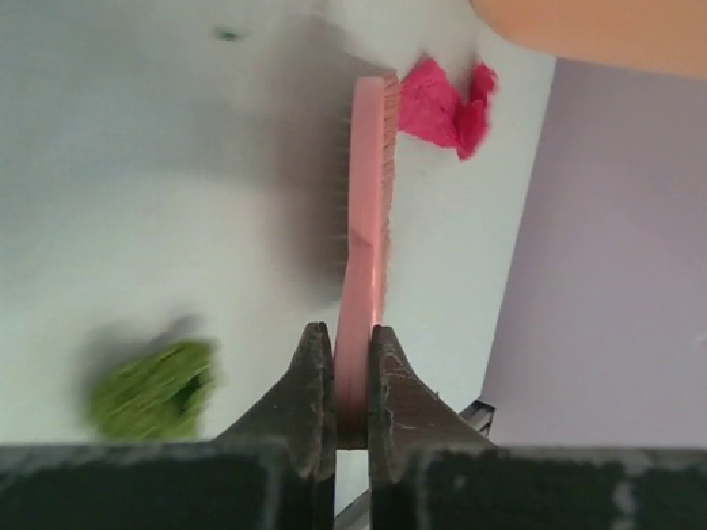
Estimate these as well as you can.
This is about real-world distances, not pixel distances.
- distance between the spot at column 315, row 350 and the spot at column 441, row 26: 0.22 metres
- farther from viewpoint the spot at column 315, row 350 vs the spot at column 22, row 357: the spot at column 22, row 357
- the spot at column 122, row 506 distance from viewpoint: 0.03 metres
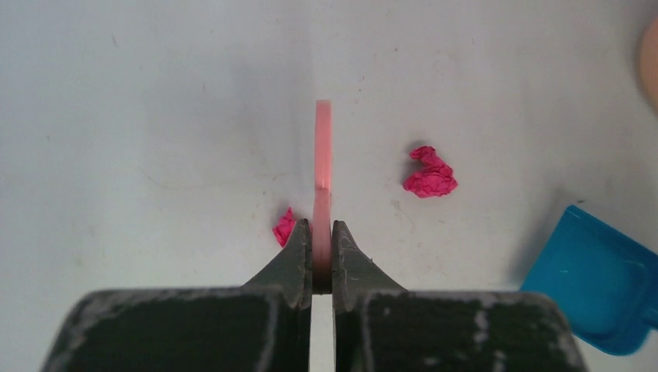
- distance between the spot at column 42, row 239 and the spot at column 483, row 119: 0.49 metres
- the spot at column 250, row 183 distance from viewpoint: 0.36 metres
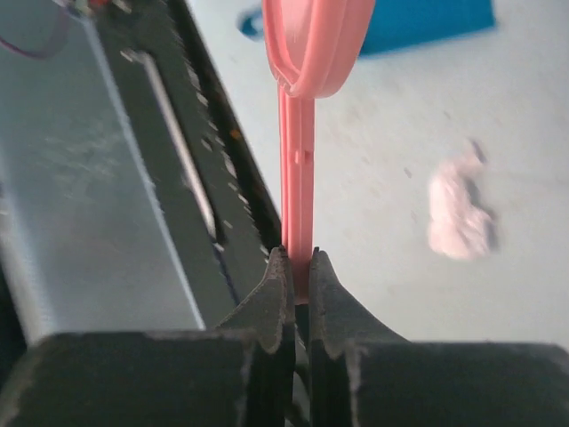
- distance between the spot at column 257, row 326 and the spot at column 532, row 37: 0.25 metres
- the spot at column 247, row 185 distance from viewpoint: 0.38 metres
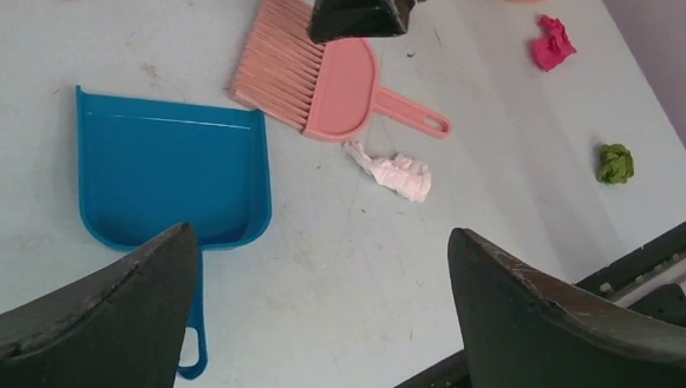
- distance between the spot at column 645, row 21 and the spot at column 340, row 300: 0.59 metres
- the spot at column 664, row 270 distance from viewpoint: 0.54 metres
